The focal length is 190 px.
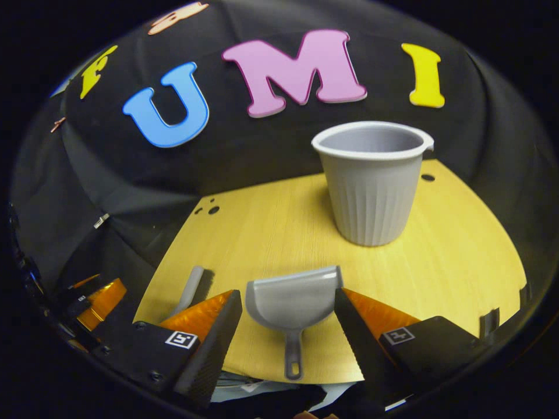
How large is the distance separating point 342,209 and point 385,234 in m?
0.120

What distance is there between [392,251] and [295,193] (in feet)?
1.334

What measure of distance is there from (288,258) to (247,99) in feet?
1.700

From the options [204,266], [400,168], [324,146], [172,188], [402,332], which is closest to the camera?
[402,332]

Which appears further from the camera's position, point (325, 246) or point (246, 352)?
point (325, 246)

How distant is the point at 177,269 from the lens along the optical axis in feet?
1.664

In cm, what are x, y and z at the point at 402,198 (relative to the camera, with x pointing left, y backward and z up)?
(-22.5, -28.8, 2.5)

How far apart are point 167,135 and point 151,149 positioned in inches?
3.86

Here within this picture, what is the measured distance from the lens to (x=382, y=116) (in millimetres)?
479

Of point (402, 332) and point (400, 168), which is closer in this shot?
point (402, 332)

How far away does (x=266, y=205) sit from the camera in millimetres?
658

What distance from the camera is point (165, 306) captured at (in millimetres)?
391

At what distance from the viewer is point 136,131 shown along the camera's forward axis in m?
0.451

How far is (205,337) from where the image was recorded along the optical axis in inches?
2.91

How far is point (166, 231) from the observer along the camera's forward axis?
30.29 inches

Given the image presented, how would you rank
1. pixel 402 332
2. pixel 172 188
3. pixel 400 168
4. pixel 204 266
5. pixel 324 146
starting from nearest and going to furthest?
pixel 402 332 → pixel 400 168 → pixel 324 146 → pixel 204 266 → pixel 172 188

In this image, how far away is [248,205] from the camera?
0.691 meters

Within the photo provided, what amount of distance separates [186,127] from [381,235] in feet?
2.139

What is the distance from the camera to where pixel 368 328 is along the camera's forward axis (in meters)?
0.078

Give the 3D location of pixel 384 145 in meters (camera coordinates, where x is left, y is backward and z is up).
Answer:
(-0.261, -0.387, 0.183)

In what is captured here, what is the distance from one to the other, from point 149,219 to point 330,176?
0.797m

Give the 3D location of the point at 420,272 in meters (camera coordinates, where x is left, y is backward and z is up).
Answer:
(-0.301, -0.291, -0.151)

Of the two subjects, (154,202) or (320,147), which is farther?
(154,202)
